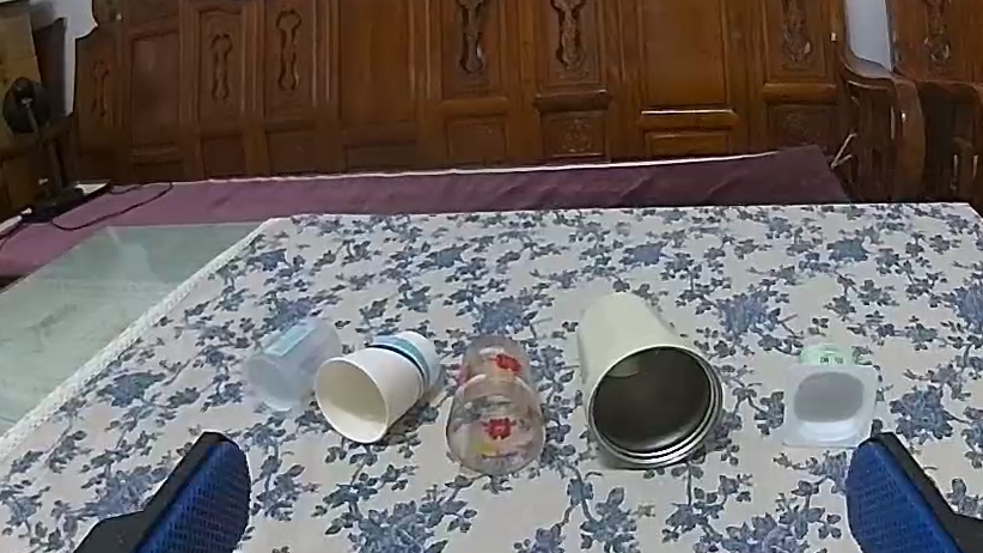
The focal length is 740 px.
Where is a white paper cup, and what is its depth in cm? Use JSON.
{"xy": [368, 389], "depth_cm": 52.0}
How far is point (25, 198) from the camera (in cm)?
172.3
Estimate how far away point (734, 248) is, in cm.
80.7
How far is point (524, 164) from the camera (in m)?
1.62
